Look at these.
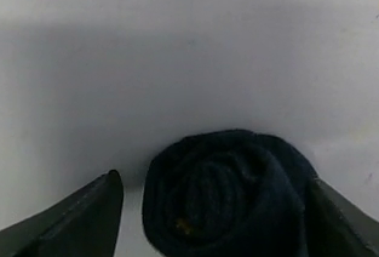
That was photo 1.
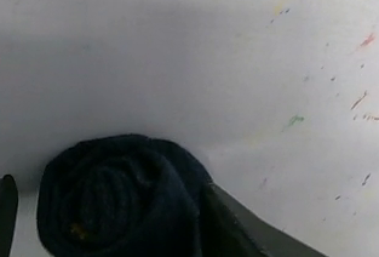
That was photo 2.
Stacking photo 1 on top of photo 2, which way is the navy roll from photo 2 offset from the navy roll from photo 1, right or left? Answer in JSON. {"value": "left"}
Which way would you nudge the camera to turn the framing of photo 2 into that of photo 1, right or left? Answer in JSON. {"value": "left"}
